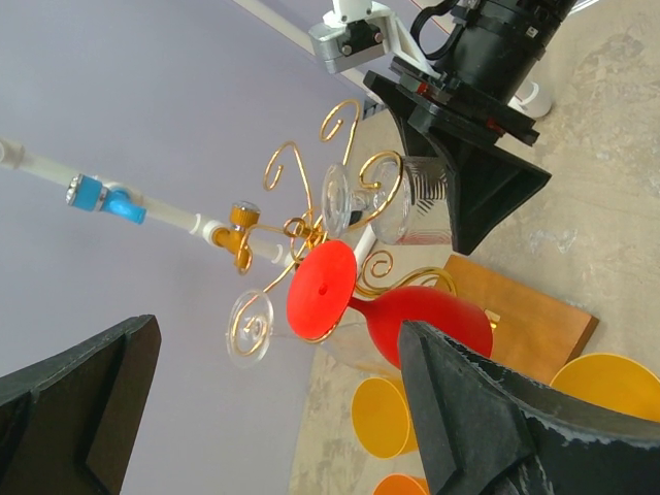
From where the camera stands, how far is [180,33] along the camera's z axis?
0.75m

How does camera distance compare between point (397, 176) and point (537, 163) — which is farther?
point (537, 163)

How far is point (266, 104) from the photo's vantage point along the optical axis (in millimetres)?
857

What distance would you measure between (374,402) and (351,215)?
10.00 inches

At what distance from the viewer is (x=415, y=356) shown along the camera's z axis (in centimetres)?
12.8

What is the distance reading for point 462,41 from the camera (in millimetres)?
284

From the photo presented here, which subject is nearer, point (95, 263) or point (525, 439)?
point (525, 439)

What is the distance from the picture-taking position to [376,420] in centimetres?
48.7

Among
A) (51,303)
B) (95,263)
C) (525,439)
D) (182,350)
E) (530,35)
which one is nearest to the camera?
(525,439)

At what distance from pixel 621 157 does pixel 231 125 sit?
0.60m

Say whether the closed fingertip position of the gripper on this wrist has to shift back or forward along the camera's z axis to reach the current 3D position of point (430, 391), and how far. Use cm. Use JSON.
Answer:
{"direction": "back", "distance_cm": 3.4}

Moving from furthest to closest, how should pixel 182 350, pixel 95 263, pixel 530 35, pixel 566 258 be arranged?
pixel 182 350
pixel 95 263
pixel 566 258
pixel 530 35

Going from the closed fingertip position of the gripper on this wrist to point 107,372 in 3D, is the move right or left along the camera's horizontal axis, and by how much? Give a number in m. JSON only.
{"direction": "left", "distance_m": 0.036}

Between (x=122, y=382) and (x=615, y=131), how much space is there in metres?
0.63

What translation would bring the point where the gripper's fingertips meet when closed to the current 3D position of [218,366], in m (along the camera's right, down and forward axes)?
(-0.173, 0.177, 0.592)

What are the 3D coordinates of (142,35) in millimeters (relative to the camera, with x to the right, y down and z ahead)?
(-309, -349, 709)

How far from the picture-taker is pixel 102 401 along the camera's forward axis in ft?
0.33

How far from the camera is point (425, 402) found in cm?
11.7

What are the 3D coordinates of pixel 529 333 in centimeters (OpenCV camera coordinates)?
(23.5, 10.2, 53.7)

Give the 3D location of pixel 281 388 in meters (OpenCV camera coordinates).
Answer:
(-0.091, 0.258, 0.805)

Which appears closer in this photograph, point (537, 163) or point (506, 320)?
point (506, 320)

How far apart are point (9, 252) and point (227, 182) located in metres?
0.35

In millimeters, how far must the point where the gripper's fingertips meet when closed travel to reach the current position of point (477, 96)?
204

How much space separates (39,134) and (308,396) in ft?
2.03

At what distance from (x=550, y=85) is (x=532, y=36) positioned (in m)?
0.44

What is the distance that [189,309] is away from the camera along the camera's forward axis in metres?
0.72

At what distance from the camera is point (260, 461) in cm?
76.1
